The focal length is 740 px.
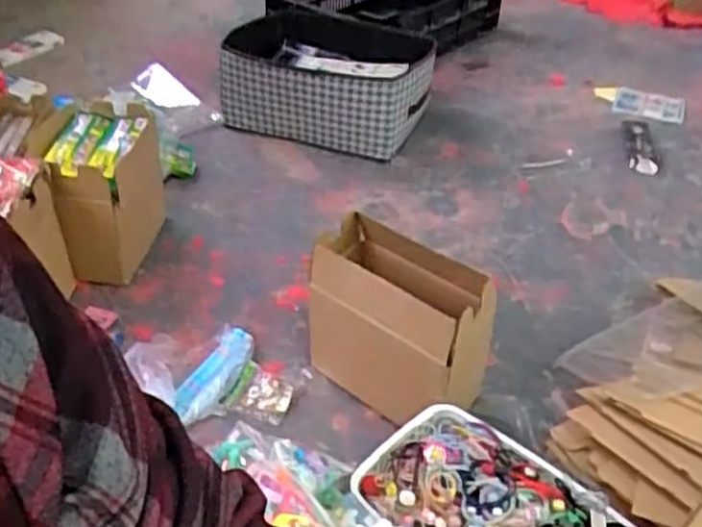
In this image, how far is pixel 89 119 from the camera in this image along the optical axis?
1.35 meters

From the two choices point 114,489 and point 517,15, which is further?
point 517,15

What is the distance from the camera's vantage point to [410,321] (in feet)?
2.98

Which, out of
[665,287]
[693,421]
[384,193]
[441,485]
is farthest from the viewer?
[384,193]

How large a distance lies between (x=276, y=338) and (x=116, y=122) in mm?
519

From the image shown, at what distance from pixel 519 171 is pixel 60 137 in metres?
0.90

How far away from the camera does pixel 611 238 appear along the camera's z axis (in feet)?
4.37

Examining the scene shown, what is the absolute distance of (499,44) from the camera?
1.85m

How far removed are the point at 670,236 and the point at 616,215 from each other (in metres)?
0.11

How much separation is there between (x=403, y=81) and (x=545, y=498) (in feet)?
2.82

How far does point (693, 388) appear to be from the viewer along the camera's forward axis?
3.048 ft

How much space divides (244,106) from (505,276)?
2.843ft

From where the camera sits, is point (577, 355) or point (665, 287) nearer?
point (577, 355)

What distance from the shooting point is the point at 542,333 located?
116.5 cm

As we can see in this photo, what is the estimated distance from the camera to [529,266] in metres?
1.32

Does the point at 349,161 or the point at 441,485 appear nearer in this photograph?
the point at 441,485

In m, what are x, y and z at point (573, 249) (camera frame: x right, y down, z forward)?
(0.393, -0.025, 1.334)

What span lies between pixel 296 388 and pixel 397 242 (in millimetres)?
249

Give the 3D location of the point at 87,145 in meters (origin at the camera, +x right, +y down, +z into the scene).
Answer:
(-0.478, -0.214, 1.330)

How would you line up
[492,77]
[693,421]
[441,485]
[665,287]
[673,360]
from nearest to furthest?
[441,485] < [693,421] < [673,360] < [665,287] < [492,77]

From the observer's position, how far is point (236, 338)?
1125mm

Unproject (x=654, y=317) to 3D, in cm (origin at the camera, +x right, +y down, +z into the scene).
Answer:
(43.7, 7.8, 109.7)

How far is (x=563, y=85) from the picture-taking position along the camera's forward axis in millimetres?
1711
